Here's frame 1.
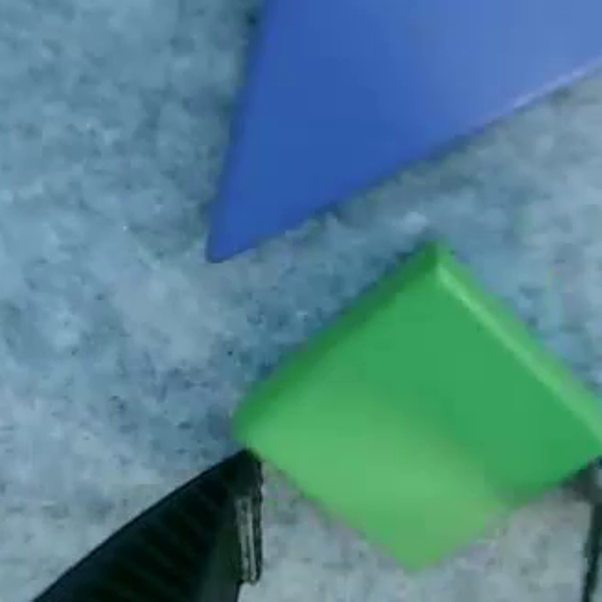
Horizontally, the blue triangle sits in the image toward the right.
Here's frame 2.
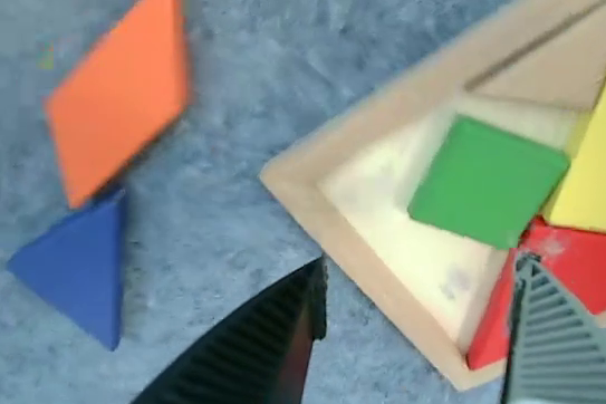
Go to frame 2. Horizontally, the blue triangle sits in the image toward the left.
